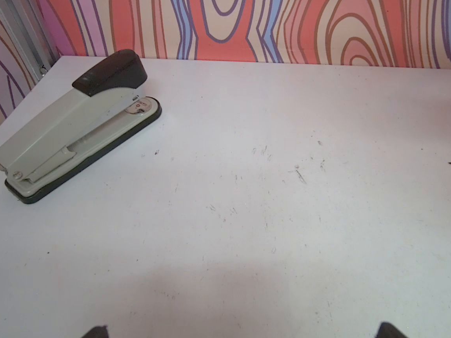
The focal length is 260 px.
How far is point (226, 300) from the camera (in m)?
0.173
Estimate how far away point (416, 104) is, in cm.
32.2
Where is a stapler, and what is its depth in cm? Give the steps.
Position in the image: (104, 110)
Edge pixels: (6, 174), (146, 77)
Apparent size = √((146 - 6)² + (174 - 77)²) = 170 px
Physical size ≈ 14.2 cm
Depth = focal length · physical size / apparent size = 260 · 14.2 / 170 = 21.7 cm
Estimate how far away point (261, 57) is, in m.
0.412
